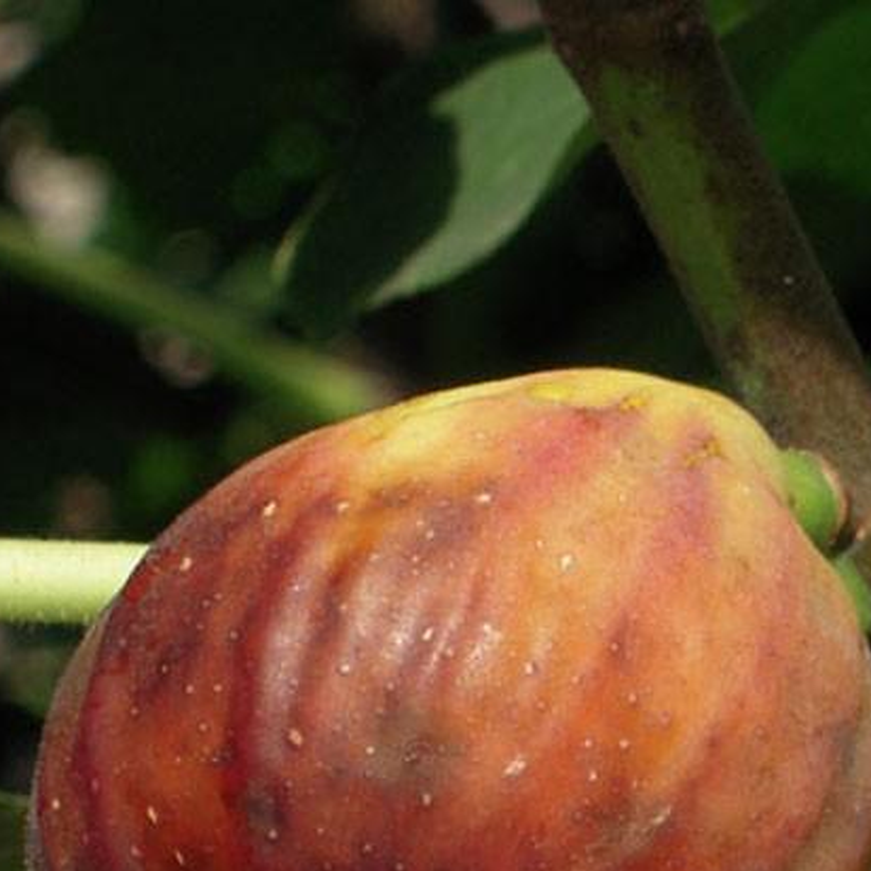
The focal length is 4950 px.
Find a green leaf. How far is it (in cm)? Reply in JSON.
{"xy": [434, 178], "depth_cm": 33.2}
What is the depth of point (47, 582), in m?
0.28
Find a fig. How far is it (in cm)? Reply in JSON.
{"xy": [472, 821], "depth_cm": 25.0}
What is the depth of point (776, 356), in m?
0.28
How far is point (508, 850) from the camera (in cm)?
25.1
